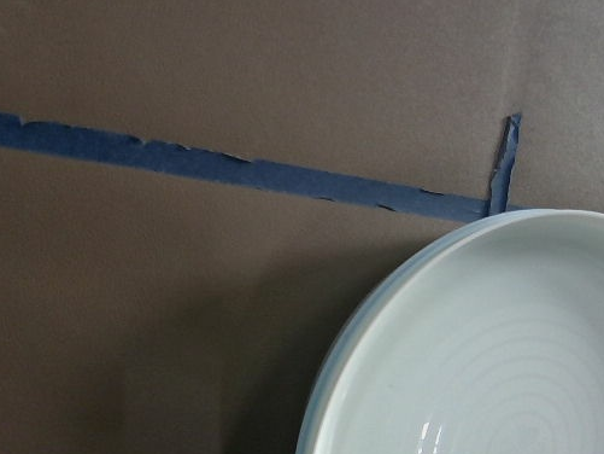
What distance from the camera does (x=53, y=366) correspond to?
17.2cm

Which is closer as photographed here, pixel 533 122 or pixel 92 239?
pixel 92 239

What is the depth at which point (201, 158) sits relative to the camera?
0.609 feet

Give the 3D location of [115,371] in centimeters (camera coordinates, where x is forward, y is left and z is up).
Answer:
(17.8, 5.9, -4.6)

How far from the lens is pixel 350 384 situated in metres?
0.186

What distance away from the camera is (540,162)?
0.755ft

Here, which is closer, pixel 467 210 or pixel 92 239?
pixel 92 239

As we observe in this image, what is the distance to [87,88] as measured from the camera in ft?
0.571

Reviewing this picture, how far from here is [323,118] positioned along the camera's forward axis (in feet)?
0.653

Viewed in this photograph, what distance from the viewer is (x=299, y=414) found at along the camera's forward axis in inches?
7.82

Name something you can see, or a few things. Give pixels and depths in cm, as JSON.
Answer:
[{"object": "plate", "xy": [516, 386], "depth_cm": 21.0}]

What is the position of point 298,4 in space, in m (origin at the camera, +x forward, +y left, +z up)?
(0.196, 0.001, 0.076)

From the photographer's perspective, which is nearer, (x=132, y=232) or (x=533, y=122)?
(x=132, y=232)

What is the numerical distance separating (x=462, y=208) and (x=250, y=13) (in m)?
0.105

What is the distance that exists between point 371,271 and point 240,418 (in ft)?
0.227

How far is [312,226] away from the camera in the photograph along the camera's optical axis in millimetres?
199

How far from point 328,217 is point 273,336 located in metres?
0.045

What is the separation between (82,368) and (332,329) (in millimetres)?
84
